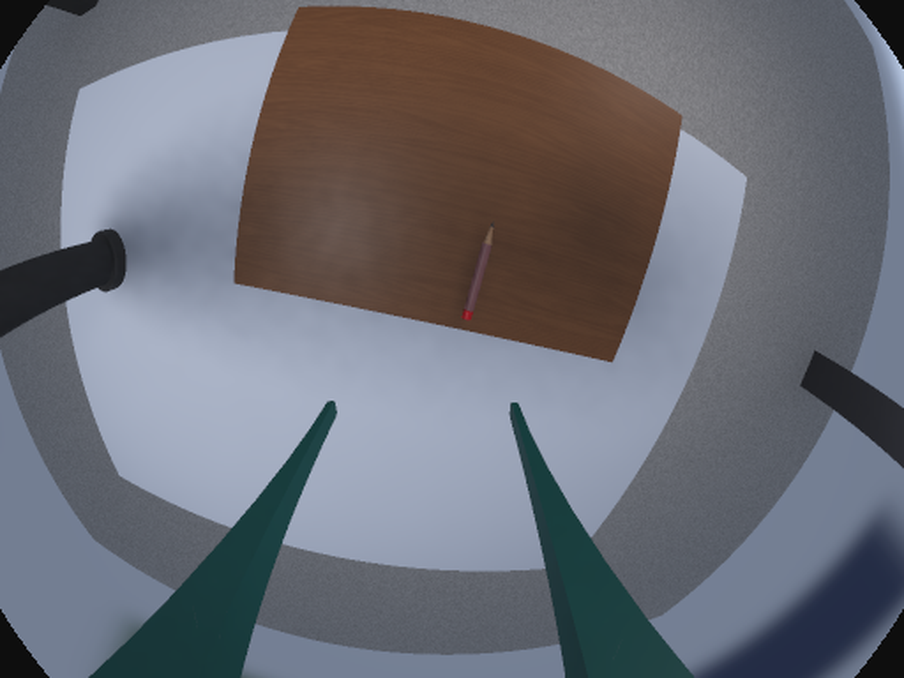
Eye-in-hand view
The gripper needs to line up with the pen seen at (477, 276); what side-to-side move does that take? right: 0.038 m
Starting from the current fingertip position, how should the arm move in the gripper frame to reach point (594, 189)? right: 0.164 m; up: 0.097 m; forward: 0.245 m
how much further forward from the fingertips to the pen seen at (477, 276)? approx. 0.227 m
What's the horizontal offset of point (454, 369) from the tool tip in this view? right: 0.016 m
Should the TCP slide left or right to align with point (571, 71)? right
